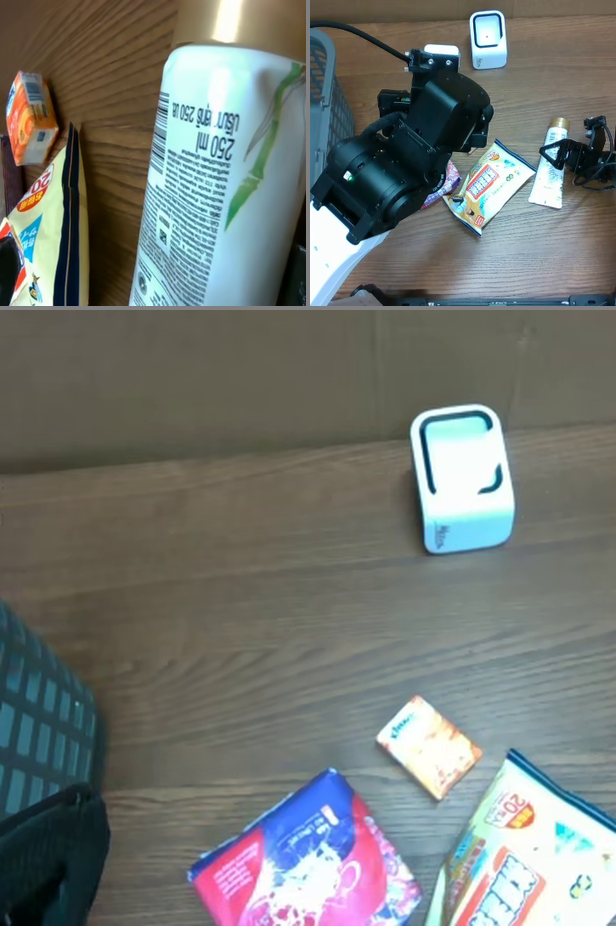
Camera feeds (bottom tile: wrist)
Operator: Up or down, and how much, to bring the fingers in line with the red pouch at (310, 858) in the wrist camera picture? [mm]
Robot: down: 257 mm
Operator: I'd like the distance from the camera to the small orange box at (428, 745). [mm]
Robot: 468 mm
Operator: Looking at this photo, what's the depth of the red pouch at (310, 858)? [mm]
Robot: 398 mm
